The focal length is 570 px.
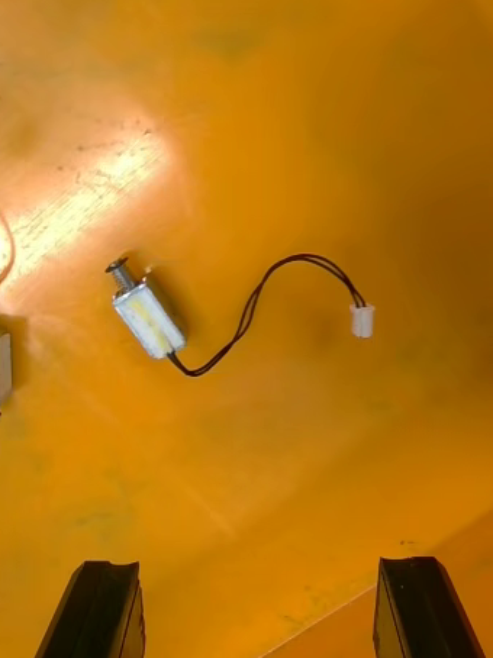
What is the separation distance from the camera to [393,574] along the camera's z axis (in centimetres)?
9.8

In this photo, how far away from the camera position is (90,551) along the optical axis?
19.7 cm

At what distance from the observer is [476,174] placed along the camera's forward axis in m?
0.152

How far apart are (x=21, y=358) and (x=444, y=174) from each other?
0.132 m

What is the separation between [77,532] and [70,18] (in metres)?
0.155

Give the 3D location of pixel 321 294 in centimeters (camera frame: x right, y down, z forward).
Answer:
(2.2, -1.0, 16.4)

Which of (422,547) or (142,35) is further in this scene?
(422,547)

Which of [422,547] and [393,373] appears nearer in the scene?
[393,373]

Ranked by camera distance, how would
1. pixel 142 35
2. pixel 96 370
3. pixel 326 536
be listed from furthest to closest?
pixel 326 536 → pixel 96 370 → pixel 142 35

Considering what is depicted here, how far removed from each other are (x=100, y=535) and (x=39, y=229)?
0.341ft

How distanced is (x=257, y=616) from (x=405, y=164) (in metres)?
0.164

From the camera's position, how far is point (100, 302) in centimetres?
16.4

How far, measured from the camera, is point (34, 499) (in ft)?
0.619

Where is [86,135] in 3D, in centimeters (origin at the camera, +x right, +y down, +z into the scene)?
(-4.2, -5.0, 14.8)

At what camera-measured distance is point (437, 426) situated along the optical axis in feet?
0.594

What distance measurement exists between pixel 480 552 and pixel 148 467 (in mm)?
113

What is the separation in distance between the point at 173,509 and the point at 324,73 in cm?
14.1

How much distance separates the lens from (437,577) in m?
0.096

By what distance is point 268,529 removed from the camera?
0.638 feet

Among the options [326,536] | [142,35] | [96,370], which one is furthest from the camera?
[326,536]

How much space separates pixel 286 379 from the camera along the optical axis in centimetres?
17.4

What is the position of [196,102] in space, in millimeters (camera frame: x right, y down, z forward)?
(-13, -58, 145)

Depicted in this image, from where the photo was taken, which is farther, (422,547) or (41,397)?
(422,547)
